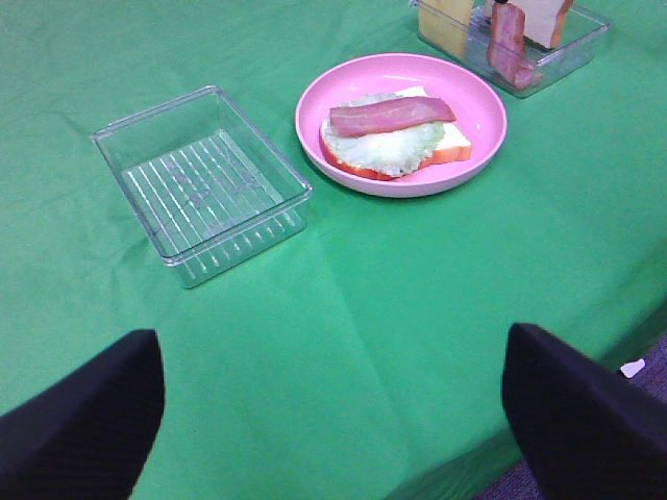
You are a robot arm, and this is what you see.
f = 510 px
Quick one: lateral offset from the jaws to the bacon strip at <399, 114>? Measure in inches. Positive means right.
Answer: +2.9
